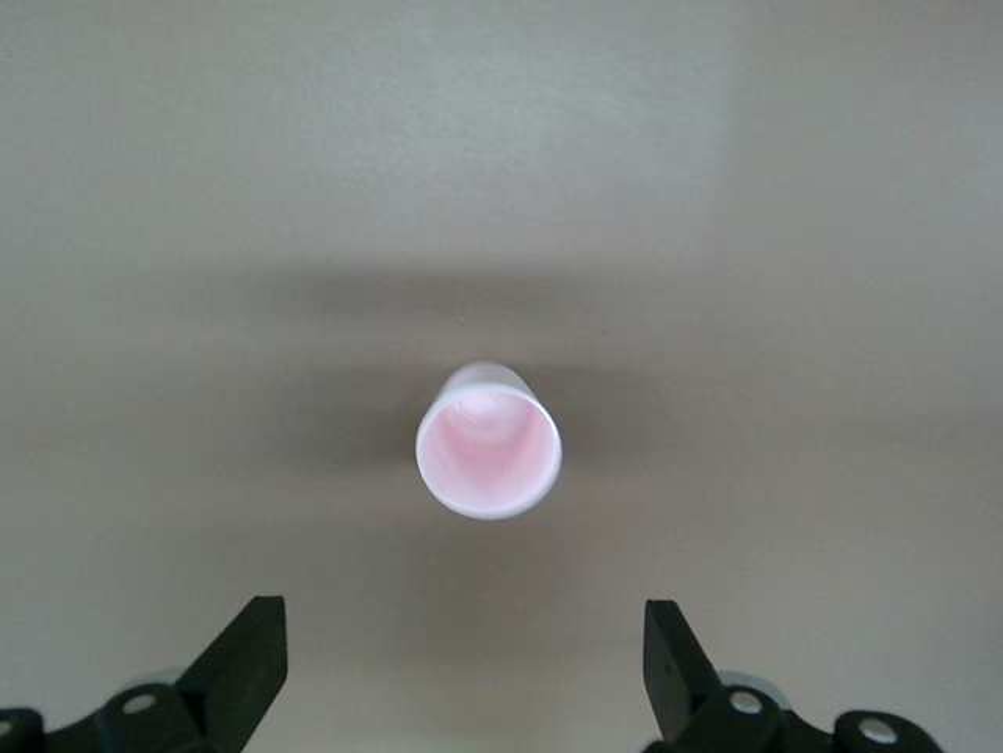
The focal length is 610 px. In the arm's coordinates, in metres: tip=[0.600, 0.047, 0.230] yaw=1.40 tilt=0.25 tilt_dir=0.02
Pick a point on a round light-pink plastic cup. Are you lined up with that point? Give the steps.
Round light-pink plastic cup: pixel (506, 430)
Where the gripper would land: (471, 373)
Gap right in the image ≈ 0.021 m
Gap up in the image ≈ -0.046 m
Image right, in the arm's axes = (cos(yaw), sin(yaw)) = (cos(1.40), sin(1.40)) = (0.170, 0.985)
Image up, in the arm's axes = (-sin(yaw), cos(yaw)) = (-0.985, 0.170)
Move = gap right · image right + gap up · image up = 0.021 · (0.170, 0.985) + (-0.046) · (-0.985, 0.170) = (0.049, 0.013) m
Goal = tip + move = (0.600, 0.047) + (0.049, 0.013) = (0.649, 0.060) m
Length of the move = √(0.049² + 0.013²) = 0.051 m
Lined up (within 0.02 m)? 0.051 ≥ 0.02, so no
